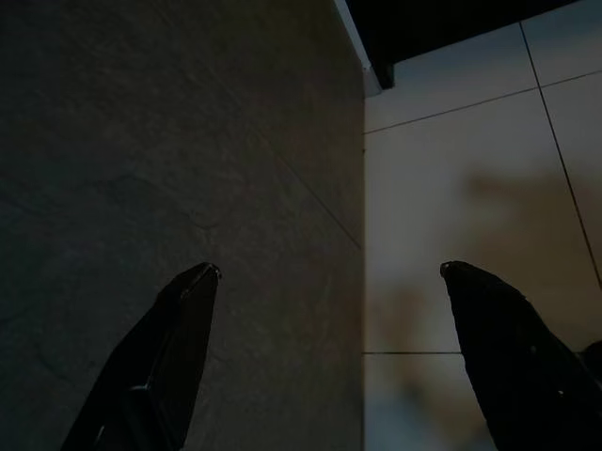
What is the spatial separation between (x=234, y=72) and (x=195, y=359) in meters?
0.361

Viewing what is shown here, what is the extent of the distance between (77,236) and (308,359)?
347 mm

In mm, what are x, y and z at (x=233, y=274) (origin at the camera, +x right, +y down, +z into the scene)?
(-67, 45, 362)

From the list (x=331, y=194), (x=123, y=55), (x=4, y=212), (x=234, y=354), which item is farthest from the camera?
(x=331, y=194)

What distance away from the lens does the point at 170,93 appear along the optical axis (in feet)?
1.000

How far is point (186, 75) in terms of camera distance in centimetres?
32.4

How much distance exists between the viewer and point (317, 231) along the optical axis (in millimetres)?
566

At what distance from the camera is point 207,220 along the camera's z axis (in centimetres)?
33.3

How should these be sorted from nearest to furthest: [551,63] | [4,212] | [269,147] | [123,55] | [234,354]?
[4,212] < [123,55] < [234,354] < [269,147] < [551,63]

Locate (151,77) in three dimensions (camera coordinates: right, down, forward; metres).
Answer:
(-0.115, -0.112, 0.287)

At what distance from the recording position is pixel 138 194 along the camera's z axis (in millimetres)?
267

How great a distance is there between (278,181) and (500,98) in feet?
2.087

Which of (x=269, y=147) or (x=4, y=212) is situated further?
(x=269, y=147)

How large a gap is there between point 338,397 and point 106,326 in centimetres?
43.6

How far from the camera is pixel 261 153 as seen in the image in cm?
43.2

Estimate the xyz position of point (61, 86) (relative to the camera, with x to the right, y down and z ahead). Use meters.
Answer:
(-0.142, -0.082, 0.223)

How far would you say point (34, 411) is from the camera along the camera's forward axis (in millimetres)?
196

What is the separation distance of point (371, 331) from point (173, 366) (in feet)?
2.249

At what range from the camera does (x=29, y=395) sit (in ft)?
0.639

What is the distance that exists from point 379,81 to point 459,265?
95.0 centimetres

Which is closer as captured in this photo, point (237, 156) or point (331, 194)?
point (237, 156)

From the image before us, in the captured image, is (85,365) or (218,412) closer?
(85,365)

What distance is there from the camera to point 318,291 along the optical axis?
0.549 metres
